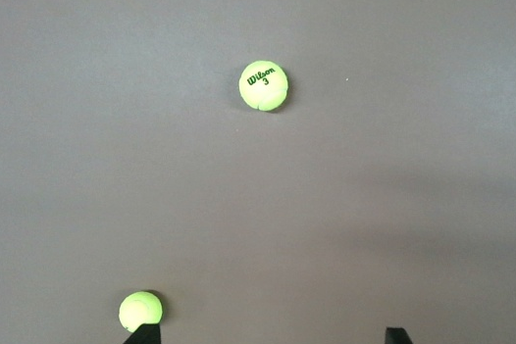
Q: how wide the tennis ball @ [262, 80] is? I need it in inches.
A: Just about 3 in.
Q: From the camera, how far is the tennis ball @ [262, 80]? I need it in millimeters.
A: Looks like 523 mm.
